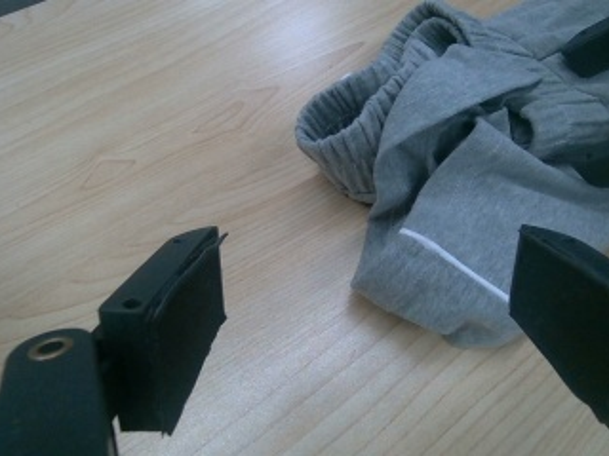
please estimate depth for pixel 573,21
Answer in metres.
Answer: Somewhere near 0.22 meters.
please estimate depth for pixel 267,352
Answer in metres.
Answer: Somewhere near 0.18 meters.
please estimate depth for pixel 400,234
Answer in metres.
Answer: Somewhere near 0.16 meters.
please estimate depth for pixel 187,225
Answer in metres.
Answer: Somewhere near 0.22 meters.
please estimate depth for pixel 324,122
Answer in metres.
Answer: Somewhere near 0.21 meters.
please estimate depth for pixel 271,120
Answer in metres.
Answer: Somewhere near 0.25 meters.
